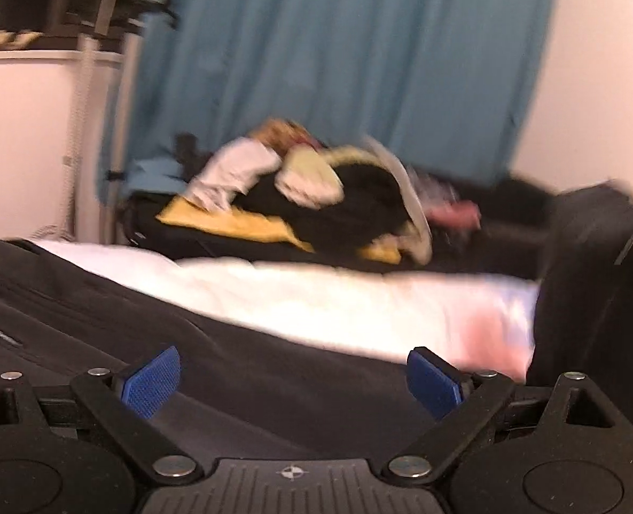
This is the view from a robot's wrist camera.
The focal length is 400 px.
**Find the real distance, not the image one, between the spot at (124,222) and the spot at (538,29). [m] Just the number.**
1.948

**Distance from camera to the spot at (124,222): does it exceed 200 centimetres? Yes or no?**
no

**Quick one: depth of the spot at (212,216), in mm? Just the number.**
984

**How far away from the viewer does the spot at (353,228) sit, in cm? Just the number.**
101.4

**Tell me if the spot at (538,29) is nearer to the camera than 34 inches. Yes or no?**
no

